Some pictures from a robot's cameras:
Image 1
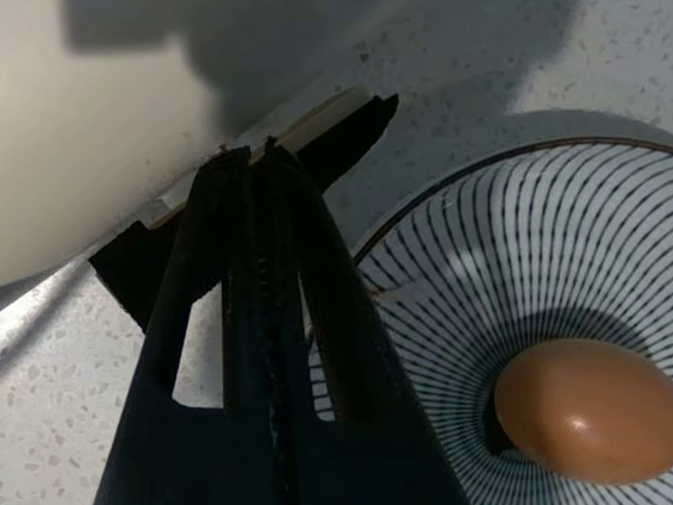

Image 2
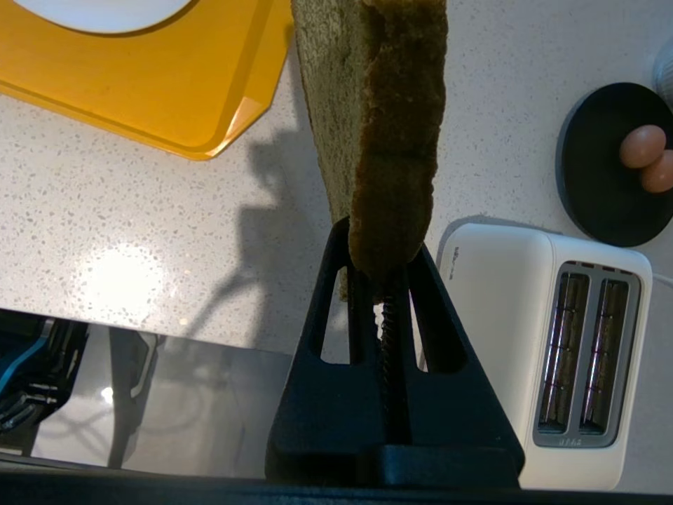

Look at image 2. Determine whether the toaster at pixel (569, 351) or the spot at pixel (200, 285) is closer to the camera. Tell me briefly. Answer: the toaster at pixel (569, 351)
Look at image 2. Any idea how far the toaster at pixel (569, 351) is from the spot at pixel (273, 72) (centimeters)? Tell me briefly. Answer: My estimate is 35.2 cm.
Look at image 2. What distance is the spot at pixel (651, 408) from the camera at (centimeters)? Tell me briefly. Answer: It's about 61.8 cm away.
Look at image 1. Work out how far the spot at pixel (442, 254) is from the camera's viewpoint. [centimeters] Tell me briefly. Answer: Its depth is about 25.0 cm.
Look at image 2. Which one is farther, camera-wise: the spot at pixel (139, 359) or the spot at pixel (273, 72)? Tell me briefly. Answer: That's the spot at pixel (139, 359).
